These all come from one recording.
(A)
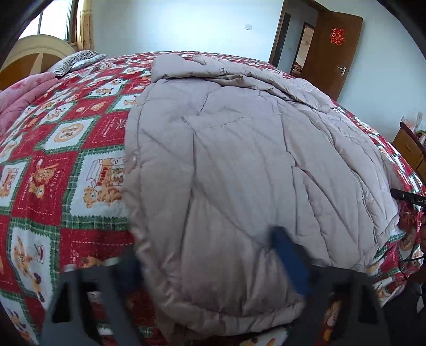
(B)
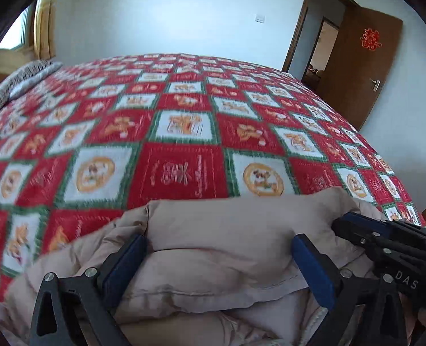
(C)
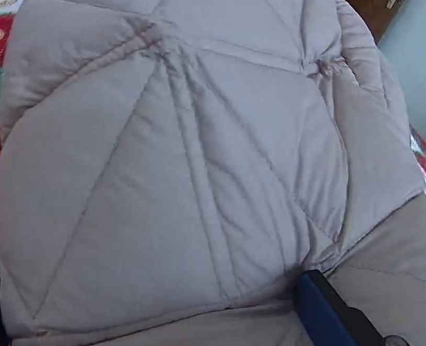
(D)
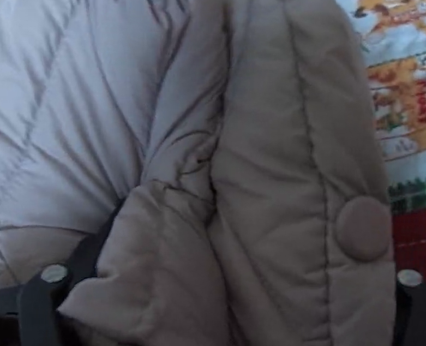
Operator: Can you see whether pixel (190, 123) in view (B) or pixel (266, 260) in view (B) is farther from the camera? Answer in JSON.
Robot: {"answer": "pixel (190, 123) in view (B)"}
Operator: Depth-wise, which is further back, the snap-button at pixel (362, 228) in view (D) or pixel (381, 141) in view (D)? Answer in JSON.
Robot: {"answer": "pixel (381, 141) in view (D)"}
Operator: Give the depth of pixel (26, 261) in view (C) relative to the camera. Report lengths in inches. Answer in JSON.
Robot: {"answer_in": 3.0}
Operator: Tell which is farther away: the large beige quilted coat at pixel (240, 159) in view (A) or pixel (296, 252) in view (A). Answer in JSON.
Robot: {"answer": "large beige quilted coat at pixel (240, 159) in view (A)"}
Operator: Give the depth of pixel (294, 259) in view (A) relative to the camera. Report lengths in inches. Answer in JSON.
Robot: {"answer_in": 2.8}
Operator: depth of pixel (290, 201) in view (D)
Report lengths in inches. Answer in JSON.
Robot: {"answer_in": 3.3}
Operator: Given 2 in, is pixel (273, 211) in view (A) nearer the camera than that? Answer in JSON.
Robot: {"answer": false}
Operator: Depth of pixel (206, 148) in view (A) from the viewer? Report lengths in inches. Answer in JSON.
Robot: {"answer_in": 5.2}
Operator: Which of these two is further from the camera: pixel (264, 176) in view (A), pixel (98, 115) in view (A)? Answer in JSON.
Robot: {"answer": "pixel (98, 115) in view (A)"}
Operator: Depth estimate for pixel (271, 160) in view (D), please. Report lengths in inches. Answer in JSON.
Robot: {"answer_in": 3.5}
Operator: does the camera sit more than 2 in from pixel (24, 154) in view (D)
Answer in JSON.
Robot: {"answer": true}
